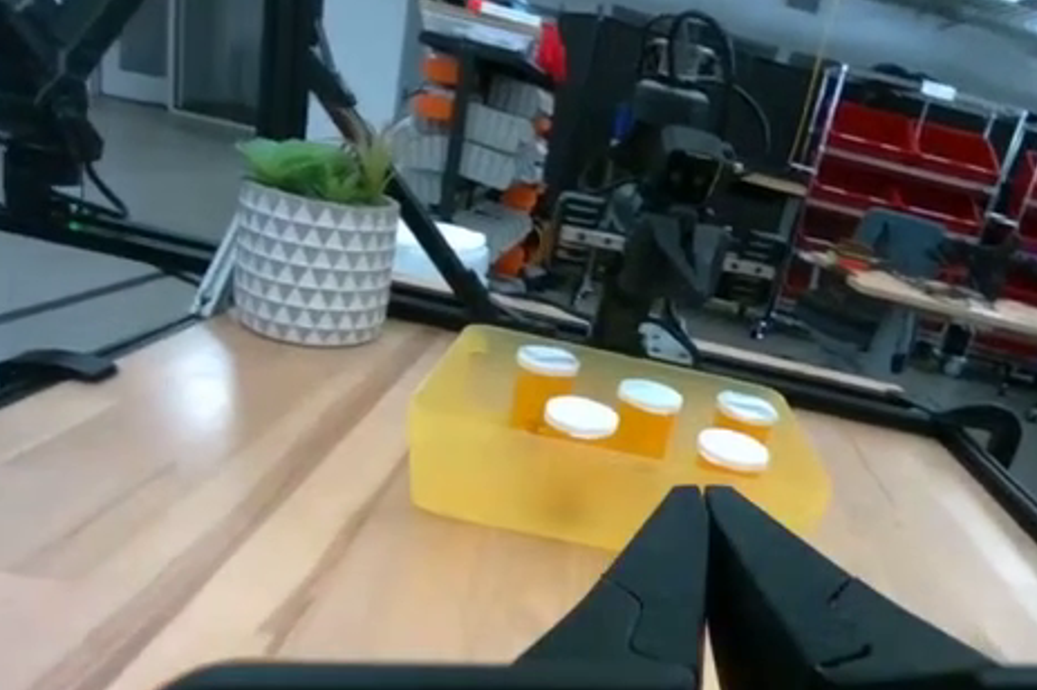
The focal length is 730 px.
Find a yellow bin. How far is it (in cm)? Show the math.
Location: (522, 482)
Edges: (410, 409), (826, 498)
Span in the image = √((826 − 410)² + (498 − 409)²) = 425 px
True span ≈ 24.0 cm
Depth = focal length × true span ÷ span in the image = 730 × 24.0 ÷ 425 = 41.2 cm
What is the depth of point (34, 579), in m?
0.308
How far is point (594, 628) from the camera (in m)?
0.063
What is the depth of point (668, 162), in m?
0.524
